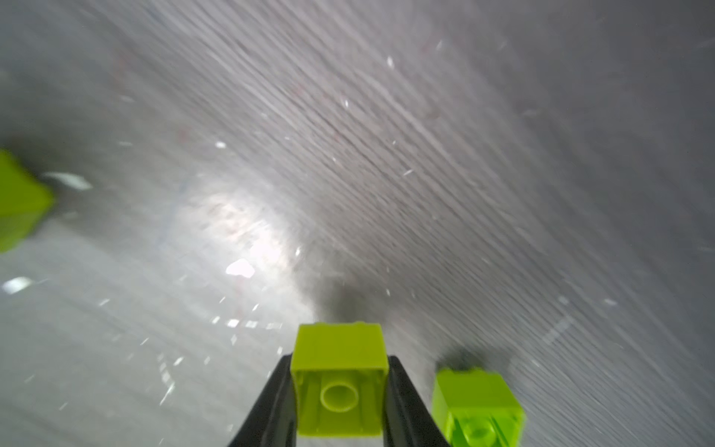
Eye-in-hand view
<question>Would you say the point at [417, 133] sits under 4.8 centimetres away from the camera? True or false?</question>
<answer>false</answer>
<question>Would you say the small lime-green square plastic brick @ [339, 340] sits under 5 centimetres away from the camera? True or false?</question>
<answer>false</answer>
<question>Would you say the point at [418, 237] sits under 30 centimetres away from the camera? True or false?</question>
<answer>true</answer>
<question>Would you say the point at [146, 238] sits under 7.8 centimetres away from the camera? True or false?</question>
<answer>false</answer>
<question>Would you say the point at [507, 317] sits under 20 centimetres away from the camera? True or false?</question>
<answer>true</answer>
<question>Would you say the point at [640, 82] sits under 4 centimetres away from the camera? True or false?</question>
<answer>false</answer>
